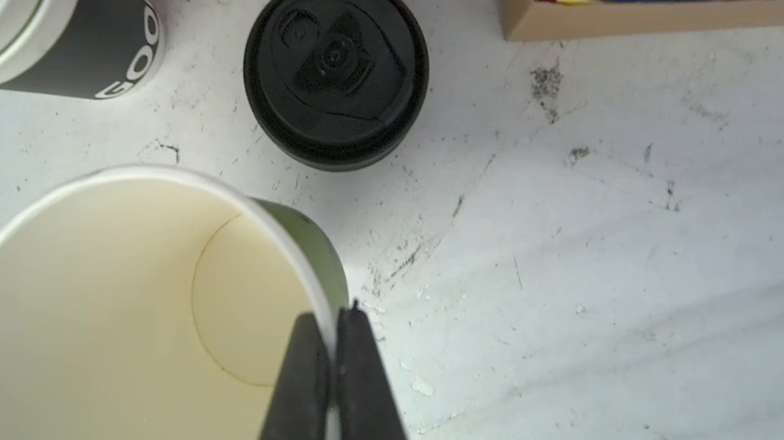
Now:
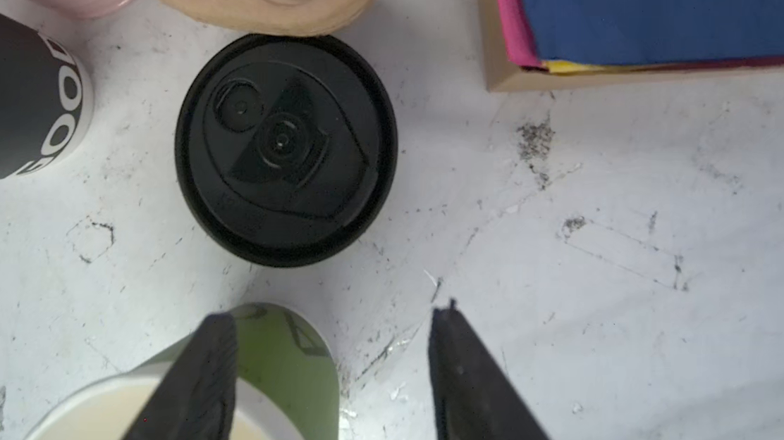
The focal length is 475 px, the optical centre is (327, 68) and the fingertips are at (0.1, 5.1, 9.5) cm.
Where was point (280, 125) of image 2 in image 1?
[334, 43]
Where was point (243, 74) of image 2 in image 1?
[303, 5]
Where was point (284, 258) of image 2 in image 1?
[332, 160]
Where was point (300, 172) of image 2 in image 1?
[349, 82]
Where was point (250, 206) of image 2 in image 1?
[307, 108]
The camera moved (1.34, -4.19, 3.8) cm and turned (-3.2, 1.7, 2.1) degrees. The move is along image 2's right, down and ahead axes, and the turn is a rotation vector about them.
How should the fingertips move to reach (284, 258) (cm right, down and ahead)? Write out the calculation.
Match in image 1: (332, 160)
Lens distortion: small
With the camera's turn undone = (332, 160) rotated by (3.2, -1.7, -2.1) degrees = (321, 133)
Shift in y = 133 - 258 = -125 px
Pixels from centre = 133 - 68 = 65 px
Depth = (focal length * move down - pixels from centre * move ahead) / shift = (475 * (-4.19) - 65 * 3.8) / (-125) = (-1990.25 - 247) / (-125) = -2237.25 / (-125) = 17.9 cm
Right of the camera ~ -1.6 cm
Down from the camera ~ 6.7 cm
Offset = (right, down, depth) - fingertips = (-1.6, 6.7, 17.9) - (0.1, 5.1, 9.5) = (-1.7, 1.6, 8.4) cm
Between the fingers? no
